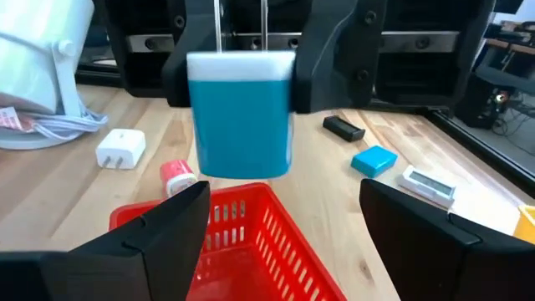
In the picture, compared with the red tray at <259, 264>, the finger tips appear higher.
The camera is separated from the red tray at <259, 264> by 21.5cm.
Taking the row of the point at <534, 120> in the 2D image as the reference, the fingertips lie below it.
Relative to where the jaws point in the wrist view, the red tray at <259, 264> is 10.7cm down.
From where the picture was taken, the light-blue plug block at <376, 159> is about 36.1cm away.
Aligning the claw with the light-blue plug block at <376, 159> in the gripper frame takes 13.5cm right and 8.5cm down.
